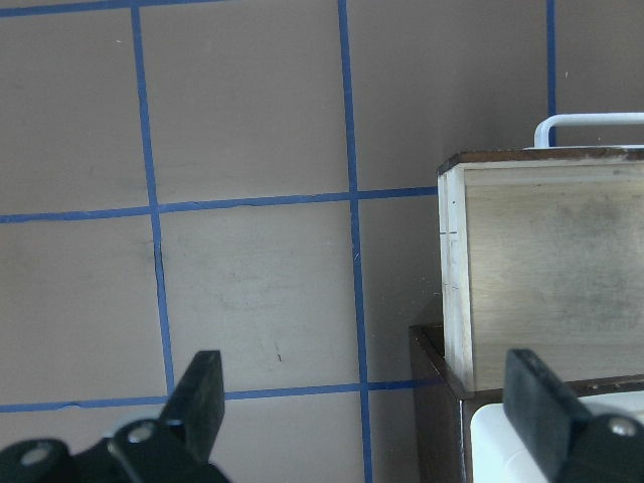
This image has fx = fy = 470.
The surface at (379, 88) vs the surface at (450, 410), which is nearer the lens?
the surface at (450, 410)
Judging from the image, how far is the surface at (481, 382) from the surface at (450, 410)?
about 7 centimeters
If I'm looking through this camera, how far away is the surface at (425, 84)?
about 55 centimeters
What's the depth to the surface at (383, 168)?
about 56 centimeters
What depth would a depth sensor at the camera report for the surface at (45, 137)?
about 55 centimeters
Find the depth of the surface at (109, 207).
about 56 centimeters
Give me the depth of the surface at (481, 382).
about 45 centimeters
